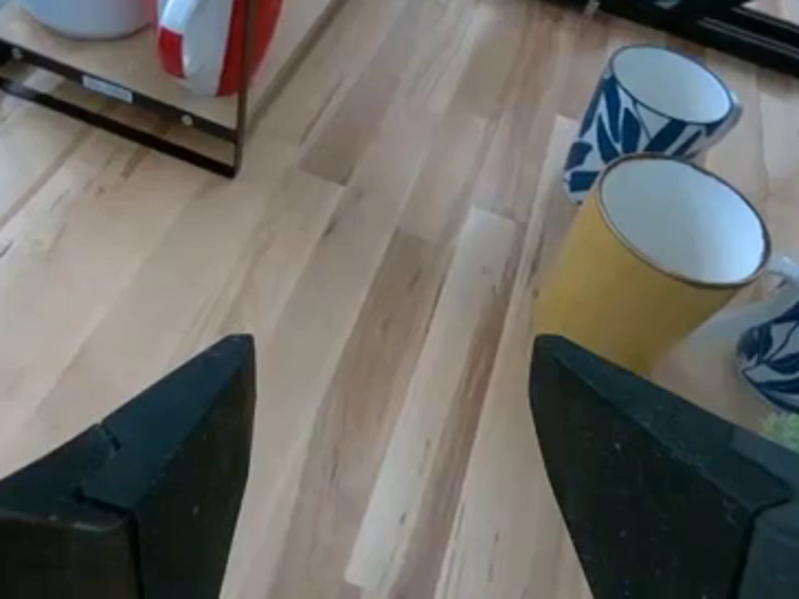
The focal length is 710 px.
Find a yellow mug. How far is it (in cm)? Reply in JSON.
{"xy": [653, 198], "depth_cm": 40.2}
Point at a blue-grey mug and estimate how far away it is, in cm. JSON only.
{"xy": [664, 110], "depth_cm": 47.8}
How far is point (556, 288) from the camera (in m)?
0.426
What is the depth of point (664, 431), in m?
0.075
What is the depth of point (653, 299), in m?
0.362
